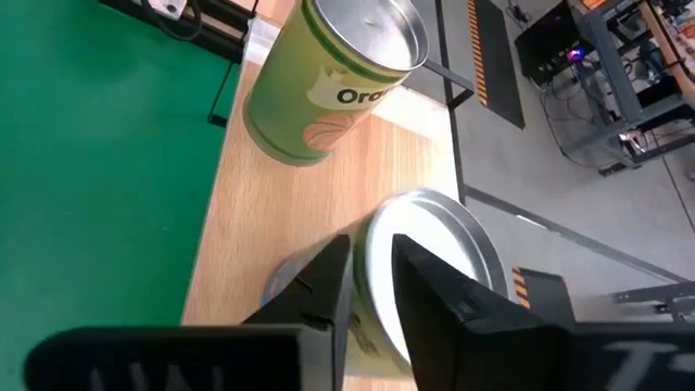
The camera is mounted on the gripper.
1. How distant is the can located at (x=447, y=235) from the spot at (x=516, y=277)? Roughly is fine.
Roughly 197 centimeters.
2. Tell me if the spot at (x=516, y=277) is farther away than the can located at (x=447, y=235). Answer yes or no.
Yes.
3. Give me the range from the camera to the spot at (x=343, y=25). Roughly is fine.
Roughly 14 centimeters.
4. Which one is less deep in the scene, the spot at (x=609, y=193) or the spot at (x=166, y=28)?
The spot at (x=166, y=28).
